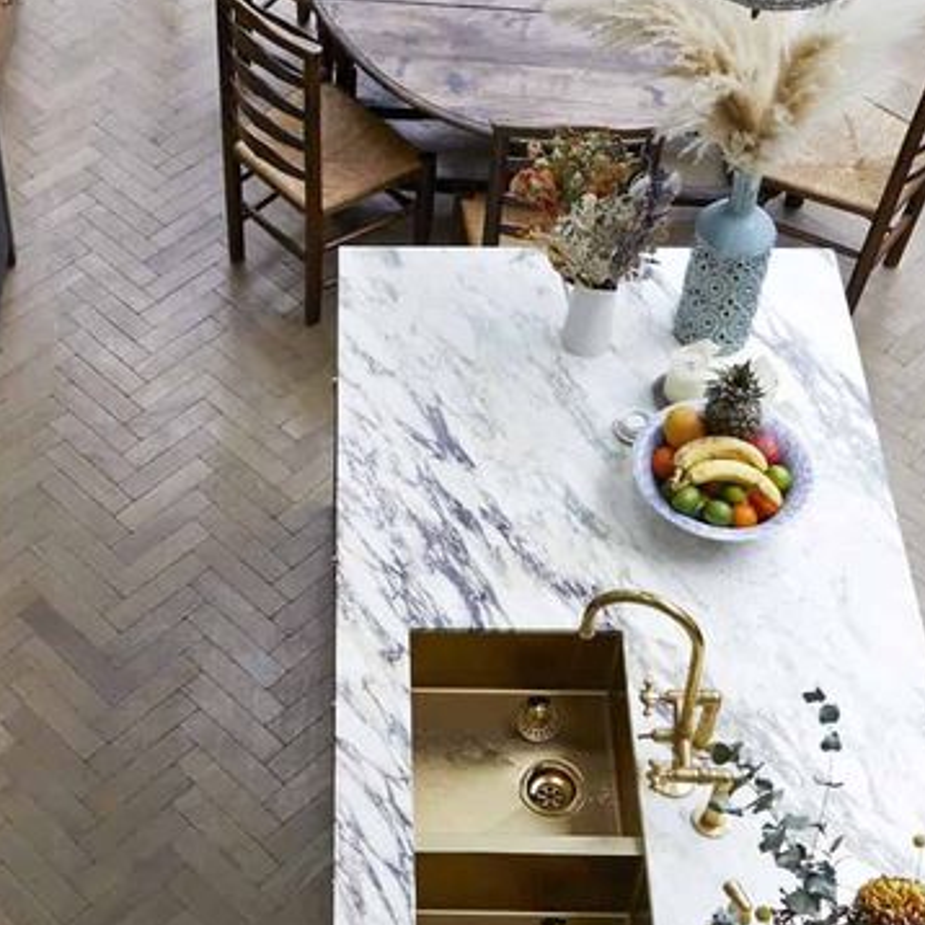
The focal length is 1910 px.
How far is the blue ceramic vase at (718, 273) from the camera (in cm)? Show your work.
Edges: (750, 175), (709, 343)
Physical size: about 34.4 cm
Size in the image = sqrt((750 - 709)^2 + (343 - 175)^2) = 173 px
Depth = focal length * physical size / size in the image = 1910 * 34.4 / 173 = 379.8 cm
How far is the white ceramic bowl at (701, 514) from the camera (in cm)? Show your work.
Edges: (633, 479), (811, 479)
Physical size: about 33.3 cm
Size in the image = 811 - 633 = 178 px
Depth = focal length * physical size / size in the image = 1910 * 33.3 / 178 = 357.3 cm
